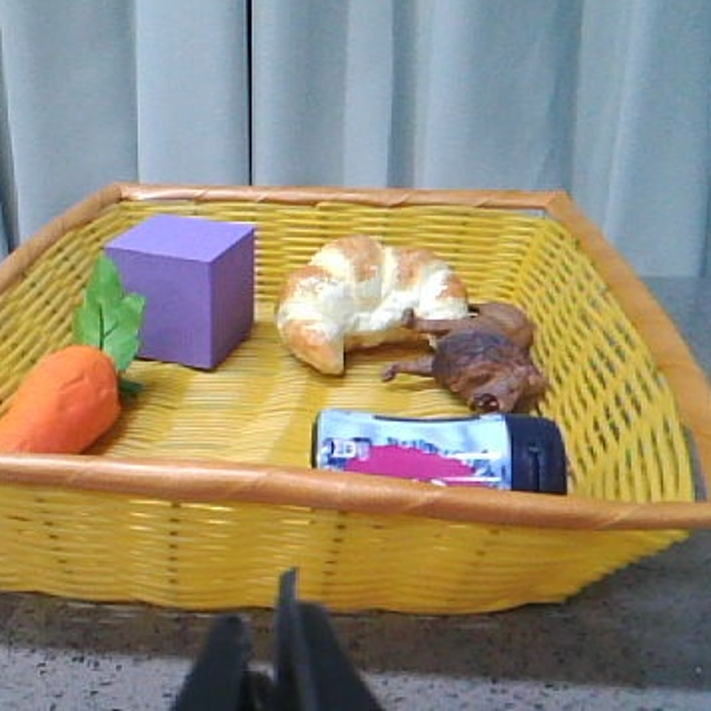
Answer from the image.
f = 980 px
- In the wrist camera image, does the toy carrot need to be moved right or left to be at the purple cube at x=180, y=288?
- Right
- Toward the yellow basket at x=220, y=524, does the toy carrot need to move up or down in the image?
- Down
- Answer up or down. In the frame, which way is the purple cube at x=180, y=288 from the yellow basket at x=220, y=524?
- Up
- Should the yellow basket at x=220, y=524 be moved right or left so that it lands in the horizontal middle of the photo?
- Right
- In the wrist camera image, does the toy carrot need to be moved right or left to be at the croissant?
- Right
